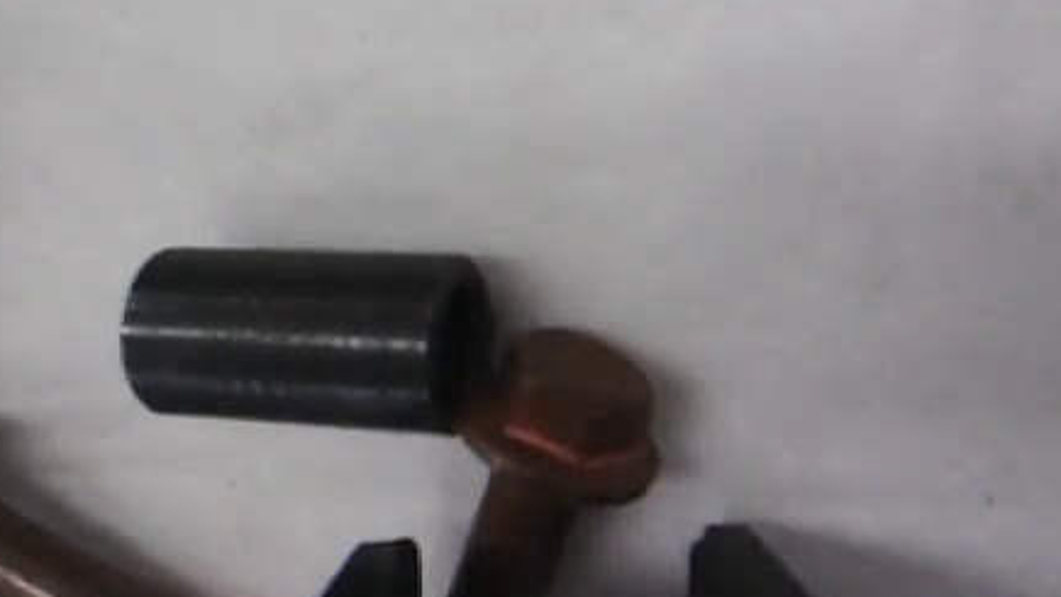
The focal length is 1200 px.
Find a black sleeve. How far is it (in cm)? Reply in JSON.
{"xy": [303, 342], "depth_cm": 11.7}
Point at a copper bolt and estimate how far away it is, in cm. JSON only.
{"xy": [554, 425], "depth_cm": 11.0}
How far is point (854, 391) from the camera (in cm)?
11.8
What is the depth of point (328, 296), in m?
0.116
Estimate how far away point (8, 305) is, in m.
0.145
